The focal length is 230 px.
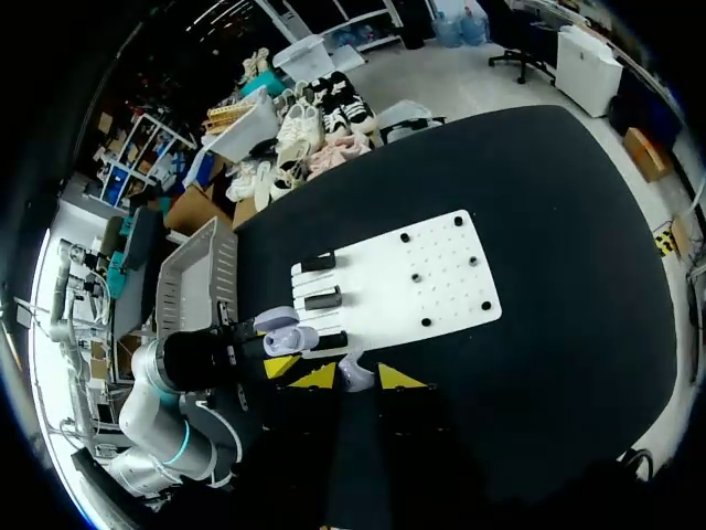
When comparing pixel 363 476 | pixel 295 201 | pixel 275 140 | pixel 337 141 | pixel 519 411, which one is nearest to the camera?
pixel 519 411

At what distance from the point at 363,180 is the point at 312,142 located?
1.781 ft

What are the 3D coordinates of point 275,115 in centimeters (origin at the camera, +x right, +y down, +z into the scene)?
(-42.3, -82.9, 92.7)

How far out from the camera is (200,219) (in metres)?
1.31

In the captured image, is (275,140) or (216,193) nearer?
(275,140)

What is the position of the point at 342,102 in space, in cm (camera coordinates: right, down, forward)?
(-6.0, -68.7, 72.4)

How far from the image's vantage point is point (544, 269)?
0.796 ft

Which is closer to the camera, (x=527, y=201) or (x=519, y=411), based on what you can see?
(x=519, y=411)

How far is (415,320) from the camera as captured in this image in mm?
296

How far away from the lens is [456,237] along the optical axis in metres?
0.30

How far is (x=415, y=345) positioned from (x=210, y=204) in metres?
1.54

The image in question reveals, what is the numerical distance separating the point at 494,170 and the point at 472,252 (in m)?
0.15

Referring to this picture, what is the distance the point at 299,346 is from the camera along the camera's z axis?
19.0 cm

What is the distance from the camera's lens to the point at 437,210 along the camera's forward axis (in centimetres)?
32.4

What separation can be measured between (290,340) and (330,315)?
0.16 m

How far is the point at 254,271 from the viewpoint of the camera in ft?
1.47

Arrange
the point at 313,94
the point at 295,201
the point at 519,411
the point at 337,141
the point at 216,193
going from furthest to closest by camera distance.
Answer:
the point at 216,193 > the point at 313,94 > the point at 337,141 > the point at 295,201 > the point at 519,411

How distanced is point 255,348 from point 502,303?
30.3 centimetres

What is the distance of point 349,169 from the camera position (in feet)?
1.35

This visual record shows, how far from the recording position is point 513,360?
0.778 feet

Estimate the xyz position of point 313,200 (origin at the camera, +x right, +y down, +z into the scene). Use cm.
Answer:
(-8.5, -14.8, 42.6)

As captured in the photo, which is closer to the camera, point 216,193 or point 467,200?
point 467,200

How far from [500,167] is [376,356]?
354 mm
